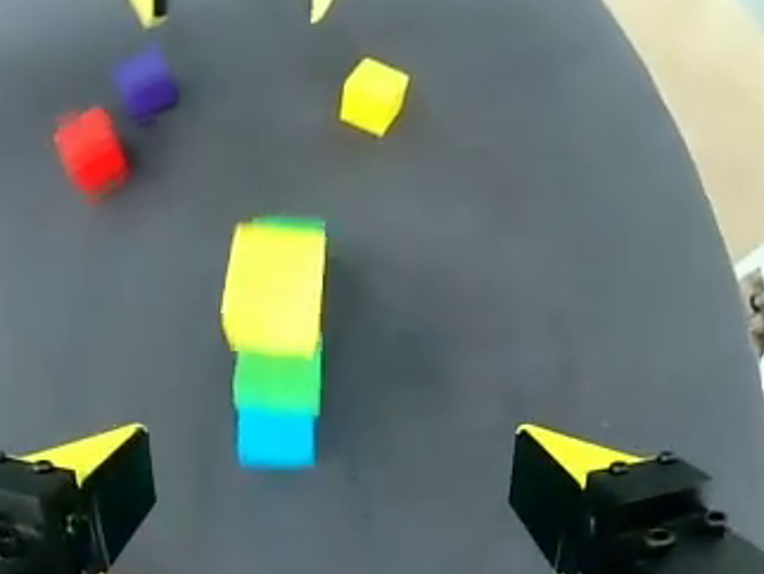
Suppose the red cube at (93,157) and the yellow cube at (373,91) switched positions. On which side of the yellow cube at (373,91) would the red cube at (93,157) then be, right or left?
Options: left | right
Answer: right
If they were matching objects, which would take up fewer pixels in this wrist-camera shot, the blue cube at (278,439) or the yellow cube at (373,91)?
Options: the yellow cube | the blue cube
Answer: the yellow cube
Which side border of the image, left or right, has more space between it and the red cube at (93,157)?
Options: left | right
Answer: right
A caption banner slides in from one edge of the photo. From which edge, top or bottom, must it come to cover the purple cube at (148,86) before the blue cube at (278,439)?
Options: bottom | top
Answer: top
Which of the yellow cube at (373,91) or the blue cube at (278,439) would a ball rolled straight from the camera at constant speed hit first, if aimed at each in turn?
Options: the blue cube | the yellow cube
Answer: the blue cube
